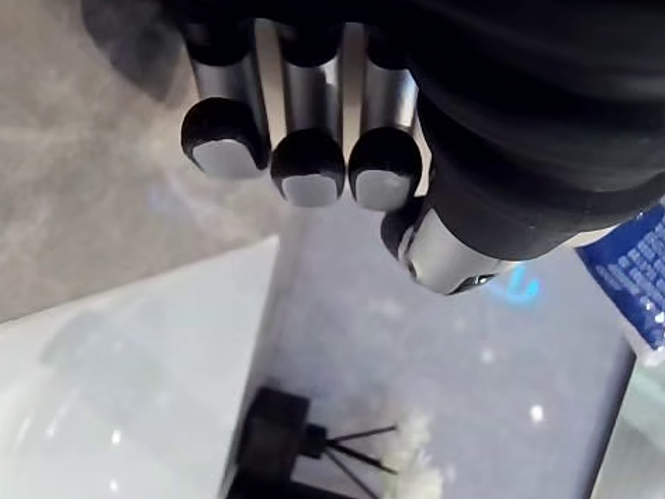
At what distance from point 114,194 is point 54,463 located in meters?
0.193

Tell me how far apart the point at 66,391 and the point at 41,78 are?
201mm

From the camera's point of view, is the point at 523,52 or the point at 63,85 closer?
the point at 523,52

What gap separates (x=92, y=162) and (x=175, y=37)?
4.1 centimetres

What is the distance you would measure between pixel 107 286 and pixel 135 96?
75mm

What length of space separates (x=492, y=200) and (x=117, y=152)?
10.4 centimetres

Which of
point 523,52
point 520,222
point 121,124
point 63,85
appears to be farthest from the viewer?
point 121,124

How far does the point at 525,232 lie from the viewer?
0.073m

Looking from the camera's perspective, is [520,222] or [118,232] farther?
[118,232]

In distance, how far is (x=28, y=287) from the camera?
0.402 ft

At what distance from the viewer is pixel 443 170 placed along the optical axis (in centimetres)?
7.3

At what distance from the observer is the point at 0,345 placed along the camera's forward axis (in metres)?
0.192

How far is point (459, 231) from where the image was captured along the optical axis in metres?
0.083

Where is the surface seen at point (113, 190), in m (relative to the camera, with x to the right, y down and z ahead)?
(-0.067, -0.018, 0.129)

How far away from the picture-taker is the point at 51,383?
0.230 meters

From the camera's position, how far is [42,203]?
0.358 ft

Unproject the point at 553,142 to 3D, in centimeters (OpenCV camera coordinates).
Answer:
(2.8, -1.4, 5.3)

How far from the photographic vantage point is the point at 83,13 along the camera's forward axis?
0.089 metres

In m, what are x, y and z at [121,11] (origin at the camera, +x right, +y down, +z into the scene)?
(-0.048, -0.054, 0.096)

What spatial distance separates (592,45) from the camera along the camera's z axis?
44 millimetres

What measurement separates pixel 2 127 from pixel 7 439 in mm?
212

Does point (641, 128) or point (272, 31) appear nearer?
point (641, 128)

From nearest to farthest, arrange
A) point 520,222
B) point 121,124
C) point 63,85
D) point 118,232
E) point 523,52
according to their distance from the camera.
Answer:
1. point 523,52
2. point 520,222
3. point 63,85
4. point 121,124
5. point 118,232
